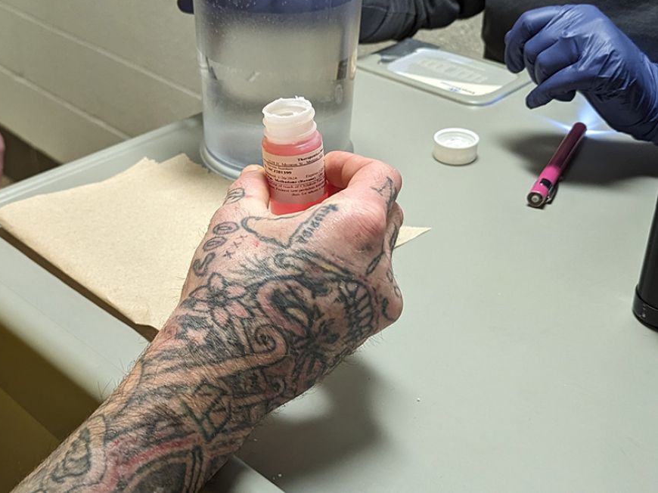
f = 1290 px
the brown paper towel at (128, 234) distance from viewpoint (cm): 76.3
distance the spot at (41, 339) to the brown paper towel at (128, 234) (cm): 11.0
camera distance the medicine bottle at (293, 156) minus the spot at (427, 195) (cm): -13.6
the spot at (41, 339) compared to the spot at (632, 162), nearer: spot at (41, 339)
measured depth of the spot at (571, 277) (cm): 70.2
